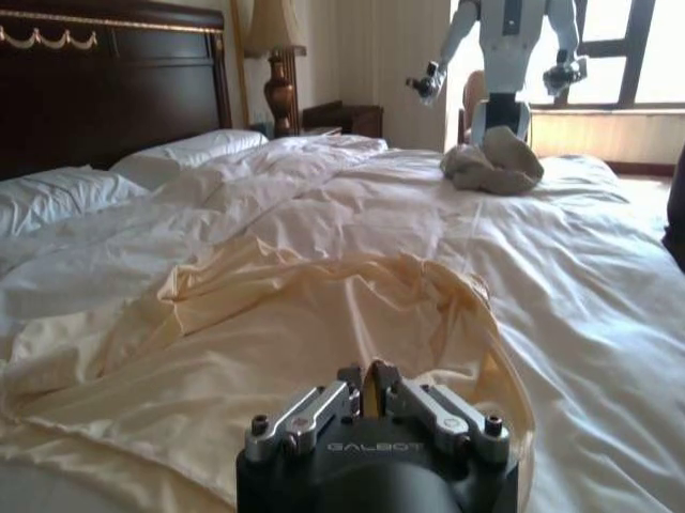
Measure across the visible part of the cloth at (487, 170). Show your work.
Real span ≈ 28.2 cm
Edges: (456, 187), (529, 149)
Span in the image = √((529 - 456)² + (187 - 149)²) = 82 px
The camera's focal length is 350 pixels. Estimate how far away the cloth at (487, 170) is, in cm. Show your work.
Distance from the camera = focal length × real span / span in the image = 350 × 28.2 / 82 = 120.4 cm
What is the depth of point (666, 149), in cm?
347.3
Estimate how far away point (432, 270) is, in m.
0.646
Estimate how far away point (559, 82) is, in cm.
154.9
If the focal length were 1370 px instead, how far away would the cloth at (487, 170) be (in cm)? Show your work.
Distance from the camera = focal length × real span / span in the image = 1370 × 28.2 / 82 = 471.1 cm
